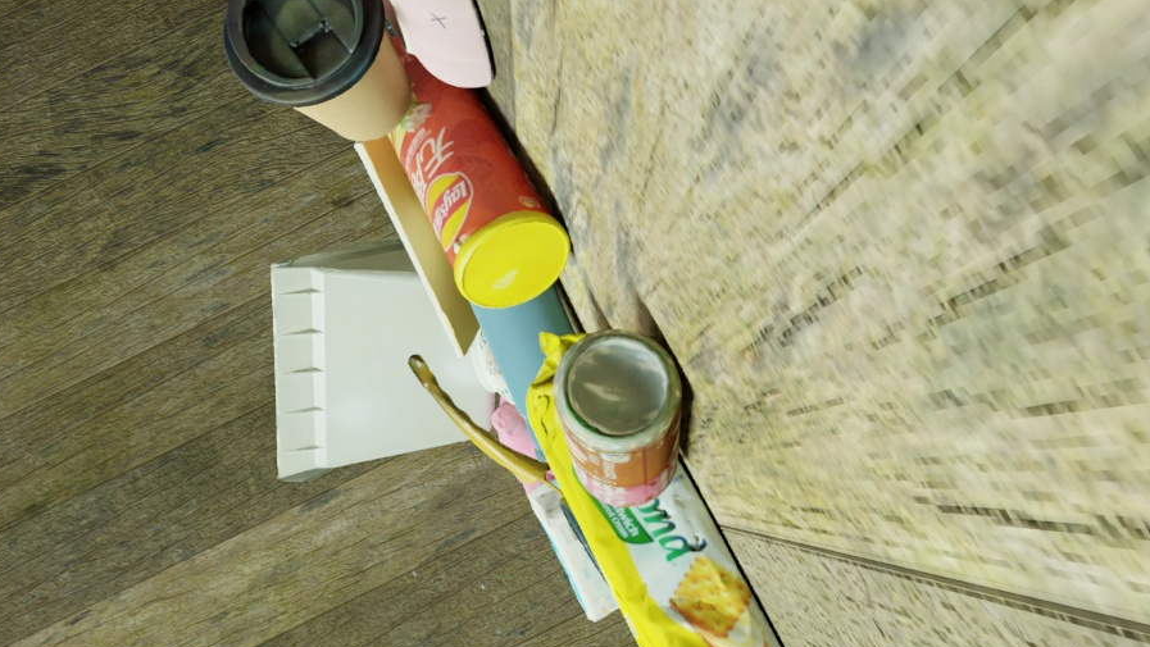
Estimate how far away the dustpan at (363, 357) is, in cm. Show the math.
Opposite edges: (379, 244), (379, 459)
Actual size across the line of sight ~ 20.8 cm
Size in the image = 459 - 244 = 215 px
Focal length ~ 1180 px
Depth = focal length * actual size / size in the image = 1180 * 20.8 / 215 = 114.2 cm
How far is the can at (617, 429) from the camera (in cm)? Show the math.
Opposite edges: (617, 330), (617, 506)
Actual size across the line of sight ~ 8.8 cm
Size in the image = 506 - 330 = 176 px
Depth = focal length * actual size / size in the image = 1180 * 8.8 / 176 = 59.0 cm
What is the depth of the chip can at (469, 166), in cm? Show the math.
Opposite edges: (402, 56), (550, 288)
Actual size across the line of sight ~ 17.7 cm
Size in the image = sqrt((550 - 402)**2 + (288 - 56)**2) = 275 px
Depth = focal length * actual size / size in the image = 1180 * 17.7 / 275 = 75.9 cm
